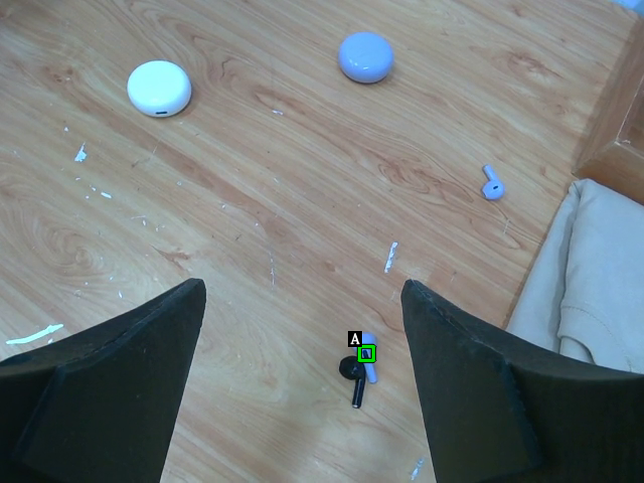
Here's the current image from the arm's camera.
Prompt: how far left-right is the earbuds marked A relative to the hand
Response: 38 millimetres to the right

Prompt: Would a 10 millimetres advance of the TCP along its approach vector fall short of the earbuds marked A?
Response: Yes

